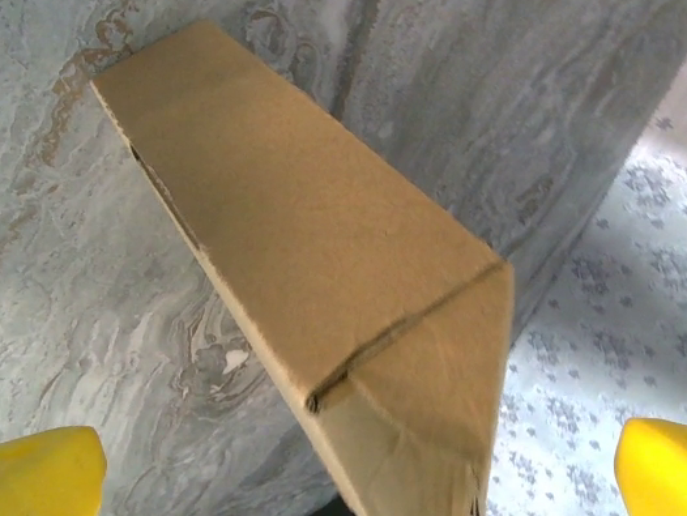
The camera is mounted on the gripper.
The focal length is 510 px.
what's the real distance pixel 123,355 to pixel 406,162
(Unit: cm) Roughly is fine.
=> 20 cm
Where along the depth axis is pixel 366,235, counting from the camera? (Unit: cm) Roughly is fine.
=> 12 cm
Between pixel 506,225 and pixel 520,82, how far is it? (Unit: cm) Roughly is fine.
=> 14 cm
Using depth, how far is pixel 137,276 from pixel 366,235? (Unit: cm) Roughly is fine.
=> 18 cm
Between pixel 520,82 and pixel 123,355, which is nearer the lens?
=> pixel 123,355
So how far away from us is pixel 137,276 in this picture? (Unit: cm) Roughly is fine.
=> 26 cm
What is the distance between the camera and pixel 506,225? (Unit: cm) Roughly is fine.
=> 45 cm
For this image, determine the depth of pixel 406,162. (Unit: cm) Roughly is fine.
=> 32 cm
